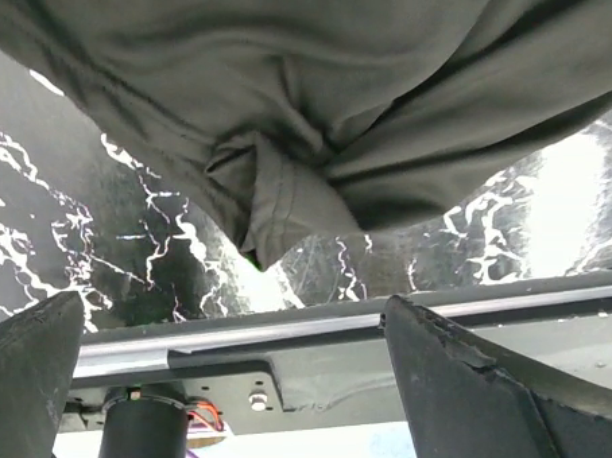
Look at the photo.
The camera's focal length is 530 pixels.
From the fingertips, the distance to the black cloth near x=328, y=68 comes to 109 millimeters.
